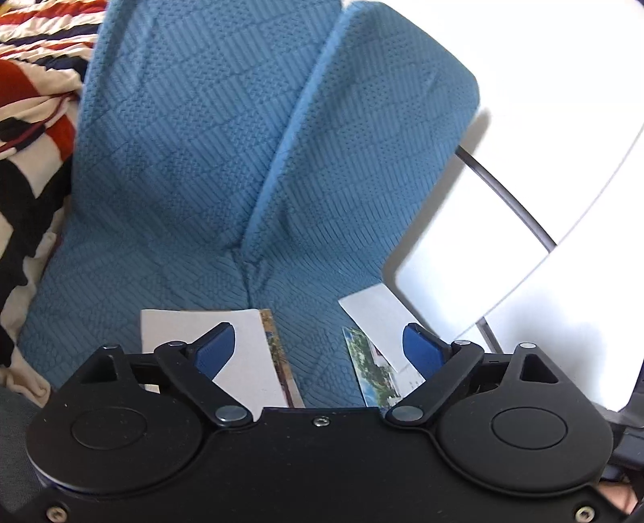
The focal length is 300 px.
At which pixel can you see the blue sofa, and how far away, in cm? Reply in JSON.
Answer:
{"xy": [226, 169], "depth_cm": 47.8}

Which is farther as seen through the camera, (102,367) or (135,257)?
(135,257)

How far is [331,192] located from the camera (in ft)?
1.81

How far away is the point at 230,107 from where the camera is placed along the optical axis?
415mm

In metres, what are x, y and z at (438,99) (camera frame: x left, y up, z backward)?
(-0.223, 0.299, -0.492)

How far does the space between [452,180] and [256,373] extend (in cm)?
63.0

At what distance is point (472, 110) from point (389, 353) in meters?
0.54

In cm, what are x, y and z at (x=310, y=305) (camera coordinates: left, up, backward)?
(2.2, -9.6, -57.0)

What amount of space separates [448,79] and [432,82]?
43 mm

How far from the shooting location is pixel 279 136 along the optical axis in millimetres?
464

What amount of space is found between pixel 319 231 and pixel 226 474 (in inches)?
22.46

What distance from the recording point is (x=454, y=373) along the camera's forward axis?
3.05 inches

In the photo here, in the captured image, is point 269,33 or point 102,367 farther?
point 269,33

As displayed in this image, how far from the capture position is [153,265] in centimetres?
45.5

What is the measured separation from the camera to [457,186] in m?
0.68

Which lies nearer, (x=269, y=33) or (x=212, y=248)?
(x=269, y=33)

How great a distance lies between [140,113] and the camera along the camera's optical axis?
1.200 feet

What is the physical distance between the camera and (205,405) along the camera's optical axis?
0.06m
